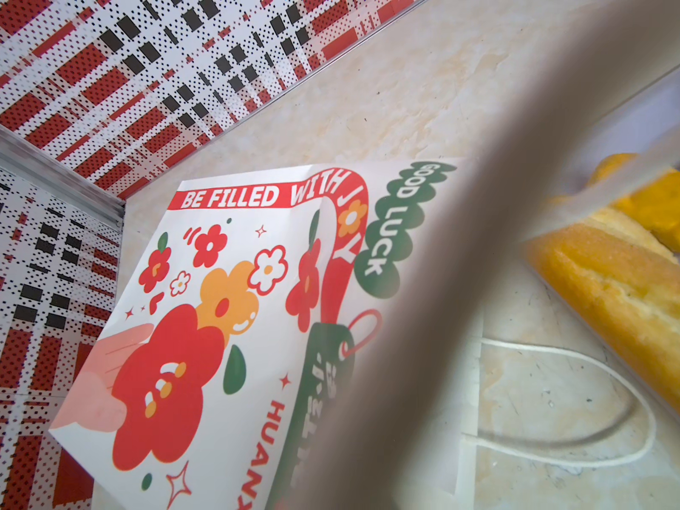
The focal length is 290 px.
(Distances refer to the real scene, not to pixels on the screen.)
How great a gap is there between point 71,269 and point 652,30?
2.655ft

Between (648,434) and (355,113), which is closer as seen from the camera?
(648,434)

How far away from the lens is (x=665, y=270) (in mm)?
163

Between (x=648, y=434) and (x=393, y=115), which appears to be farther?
(x=393, y=115)

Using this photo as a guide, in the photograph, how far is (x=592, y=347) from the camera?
0.201 metres

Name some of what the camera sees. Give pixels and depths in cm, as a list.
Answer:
- paper bag (237, 273): 20.6 cm

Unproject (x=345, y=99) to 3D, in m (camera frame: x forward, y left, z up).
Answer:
(0.430, -0.009, 0.220)

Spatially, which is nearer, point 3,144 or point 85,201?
point 3,144

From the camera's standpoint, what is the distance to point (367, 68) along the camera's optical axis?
1.454ft

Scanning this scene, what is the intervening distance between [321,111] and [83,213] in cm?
47.0

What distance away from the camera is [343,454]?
71mm

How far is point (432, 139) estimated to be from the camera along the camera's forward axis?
335mm

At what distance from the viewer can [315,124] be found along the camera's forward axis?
430mm

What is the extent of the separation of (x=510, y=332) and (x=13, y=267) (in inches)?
23.67

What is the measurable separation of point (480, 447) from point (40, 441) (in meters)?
0.470

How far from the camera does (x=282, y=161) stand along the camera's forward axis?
16.60 inches

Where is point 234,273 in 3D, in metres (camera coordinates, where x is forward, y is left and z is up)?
(0.206, 0.076, -0.012)

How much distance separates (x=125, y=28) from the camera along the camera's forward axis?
15.88 inches
